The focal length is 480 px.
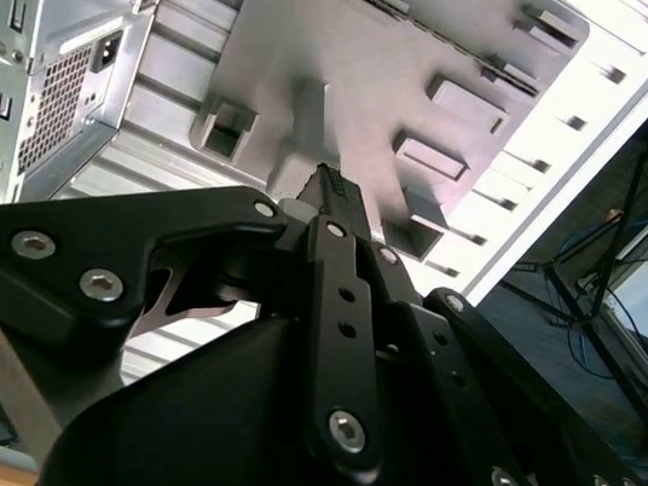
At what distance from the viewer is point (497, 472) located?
73 mm

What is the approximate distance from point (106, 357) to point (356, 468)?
1.67 inches

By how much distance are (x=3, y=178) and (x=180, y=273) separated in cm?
14.8

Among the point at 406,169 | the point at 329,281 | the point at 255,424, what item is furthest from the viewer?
the point at 406,169

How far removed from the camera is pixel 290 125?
1.174 ft

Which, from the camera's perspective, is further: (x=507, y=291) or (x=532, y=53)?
(x=507, y=291)

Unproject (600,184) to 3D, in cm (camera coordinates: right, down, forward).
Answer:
(73.8, -15.8, 130.8)

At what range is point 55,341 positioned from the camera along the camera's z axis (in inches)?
2.79

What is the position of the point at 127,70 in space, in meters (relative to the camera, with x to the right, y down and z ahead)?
(-0.140, -0.123, 0.328)

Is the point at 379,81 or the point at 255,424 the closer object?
the point at 255,424

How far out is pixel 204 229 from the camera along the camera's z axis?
3.93 inches

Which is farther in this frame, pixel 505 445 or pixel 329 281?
pixel 329 281

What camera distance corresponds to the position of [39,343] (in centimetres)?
7.2

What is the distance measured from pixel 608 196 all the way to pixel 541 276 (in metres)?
0.279

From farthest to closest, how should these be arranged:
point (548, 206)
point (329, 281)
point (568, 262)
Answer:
1. point (568, 262)
2. point (548, 206)
3. point (329, 281)

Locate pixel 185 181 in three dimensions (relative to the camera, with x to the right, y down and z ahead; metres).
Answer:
(-0.115, -0.051, 0.390)

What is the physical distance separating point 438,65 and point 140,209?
0.290 meters

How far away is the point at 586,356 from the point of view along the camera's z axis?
165.7cm

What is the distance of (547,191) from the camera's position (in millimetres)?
399

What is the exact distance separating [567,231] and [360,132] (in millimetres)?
1225

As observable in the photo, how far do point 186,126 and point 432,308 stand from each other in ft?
0.968

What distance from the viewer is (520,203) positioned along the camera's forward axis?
0.407 metres

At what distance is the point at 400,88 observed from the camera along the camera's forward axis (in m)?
0.342
